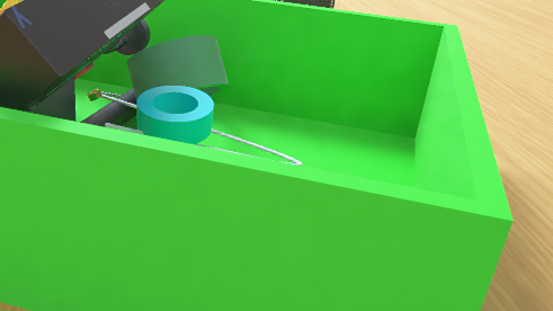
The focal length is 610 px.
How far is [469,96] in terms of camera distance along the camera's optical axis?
0.41 meters

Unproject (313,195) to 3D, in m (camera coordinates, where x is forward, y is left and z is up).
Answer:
(0.274, -0.016, -0.018)

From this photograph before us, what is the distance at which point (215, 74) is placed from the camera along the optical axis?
0.58m

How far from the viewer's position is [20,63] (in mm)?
306

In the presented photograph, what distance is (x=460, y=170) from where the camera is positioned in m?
0.33

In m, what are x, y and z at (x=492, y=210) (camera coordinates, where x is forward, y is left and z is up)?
(0.268, -0.090, -0.024)

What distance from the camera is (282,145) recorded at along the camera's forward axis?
600mm

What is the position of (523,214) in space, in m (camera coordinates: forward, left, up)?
(0.536, -0.206, -0.051)

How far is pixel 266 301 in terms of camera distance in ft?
0.99

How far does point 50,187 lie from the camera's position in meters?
0.30

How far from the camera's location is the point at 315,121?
26.48 inches

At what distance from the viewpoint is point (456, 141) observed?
0.37 metres
